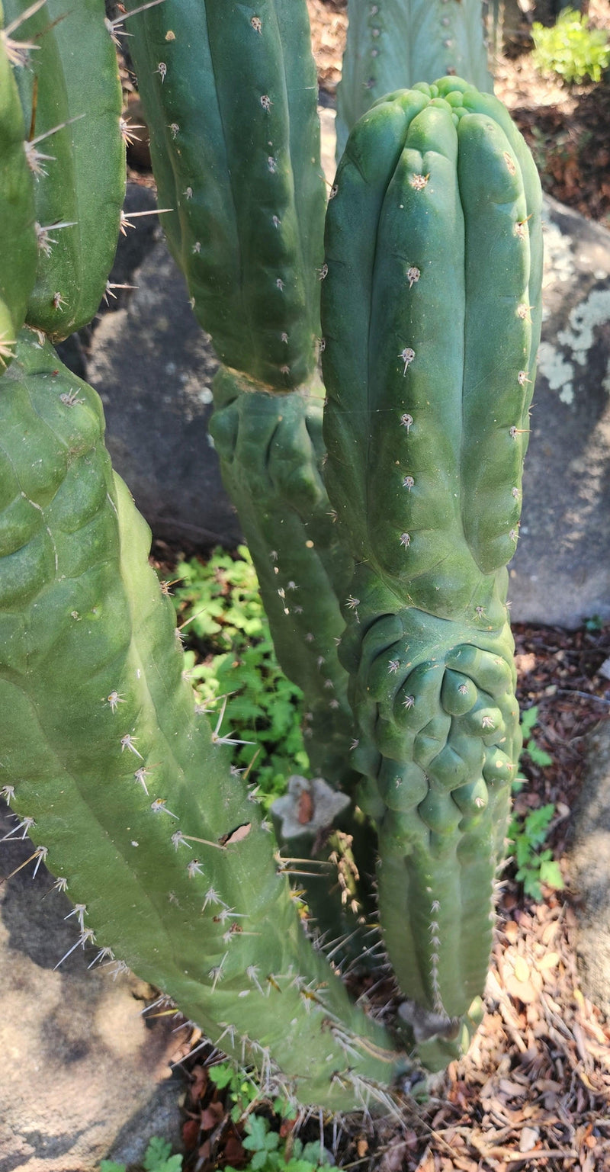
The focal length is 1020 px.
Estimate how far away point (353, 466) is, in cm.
34.8
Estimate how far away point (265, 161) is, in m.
0.367
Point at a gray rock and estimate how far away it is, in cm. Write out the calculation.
Position in the image: (162, 408)
Opposite edges: (146, 255), (187, 547)
Apparent span = sqrt((187 - 146)**2 + (547 - 255)**2) = 295 px
Actual span ~ 20.0 cm
Distance = focal length * actual span / apparent span = 1020 * 20.0 / 295 = 69.2 cm
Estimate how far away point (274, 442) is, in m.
0.415
